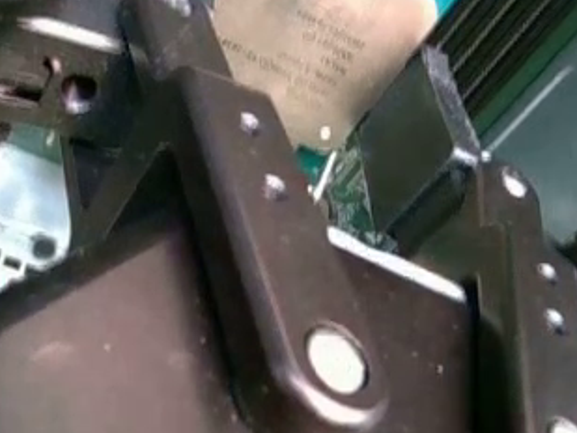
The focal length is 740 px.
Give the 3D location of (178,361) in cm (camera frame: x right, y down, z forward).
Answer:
(-1.2, 1.5, 7.8)

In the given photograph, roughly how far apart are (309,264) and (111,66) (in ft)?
0.193

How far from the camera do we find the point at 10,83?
12.3 cm

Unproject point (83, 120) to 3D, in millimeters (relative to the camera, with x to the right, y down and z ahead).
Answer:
(-37, -17, 132)

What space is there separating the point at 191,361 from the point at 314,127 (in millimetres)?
115

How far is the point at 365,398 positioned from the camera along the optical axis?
0.077m

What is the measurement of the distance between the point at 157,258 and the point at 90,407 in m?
0.024

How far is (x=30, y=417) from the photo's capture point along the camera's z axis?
65 millimetres

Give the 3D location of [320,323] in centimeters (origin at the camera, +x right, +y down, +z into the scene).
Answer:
(0.3, 1.2, 8.0)

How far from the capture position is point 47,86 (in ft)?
0.412

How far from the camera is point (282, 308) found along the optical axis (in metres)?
0.078

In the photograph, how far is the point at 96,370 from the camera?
7.2 centimetres

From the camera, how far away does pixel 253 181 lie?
0.305 ft

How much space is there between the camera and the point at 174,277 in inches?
3.41

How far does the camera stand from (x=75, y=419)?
67mm
